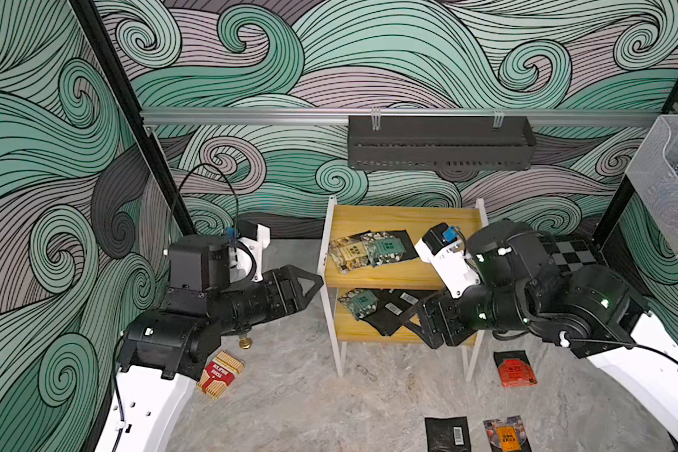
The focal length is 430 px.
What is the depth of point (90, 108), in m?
0.840
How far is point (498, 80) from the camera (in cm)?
92.8
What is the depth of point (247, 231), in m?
0.609
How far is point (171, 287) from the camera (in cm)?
48.6
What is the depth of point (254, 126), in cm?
101.5
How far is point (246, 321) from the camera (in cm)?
55.9
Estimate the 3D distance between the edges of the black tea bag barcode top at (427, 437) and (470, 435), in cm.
9.0
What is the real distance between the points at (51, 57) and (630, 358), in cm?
98.4
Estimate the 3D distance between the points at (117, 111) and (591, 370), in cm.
120.8
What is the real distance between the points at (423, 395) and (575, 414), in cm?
32.5
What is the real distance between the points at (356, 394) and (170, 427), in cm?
53.5
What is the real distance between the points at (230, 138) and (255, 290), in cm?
61.3
